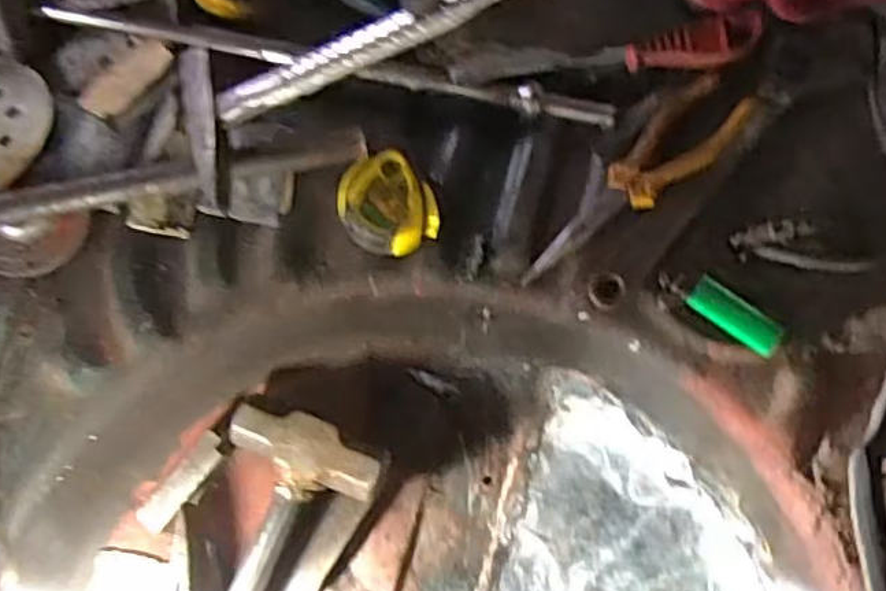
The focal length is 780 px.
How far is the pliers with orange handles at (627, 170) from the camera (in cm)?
55.7
